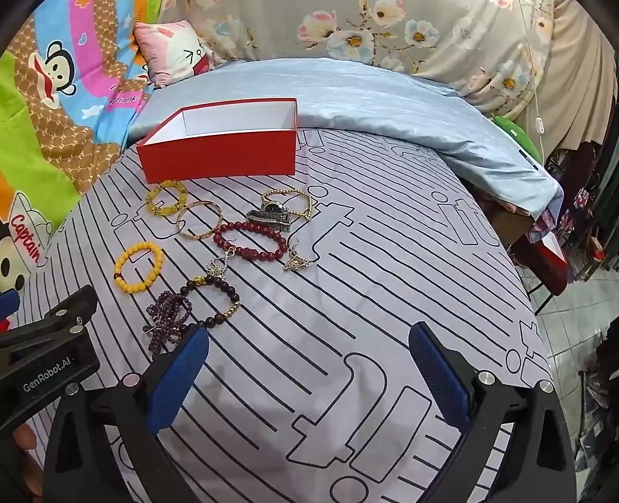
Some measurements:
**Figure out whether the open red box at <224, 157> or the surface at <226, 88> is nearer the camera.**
open red box at <224, 157>

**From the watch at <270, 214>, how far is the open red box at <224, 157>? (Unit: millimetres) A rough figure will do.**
117

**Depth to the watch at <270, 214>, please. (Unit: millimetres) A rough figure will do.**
253

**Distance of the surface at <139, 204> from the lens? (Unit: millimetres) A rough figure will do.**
279

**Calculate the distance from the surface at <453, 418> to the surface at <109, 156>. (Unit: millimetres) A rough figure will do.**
629

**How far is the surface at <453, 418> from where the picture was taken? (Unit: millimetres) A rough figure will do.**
59

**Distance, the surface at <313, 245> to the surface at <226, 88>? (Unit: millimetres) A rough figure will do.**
610

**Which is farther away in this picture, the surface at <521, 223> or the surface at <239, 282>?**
surface at <521, 223>

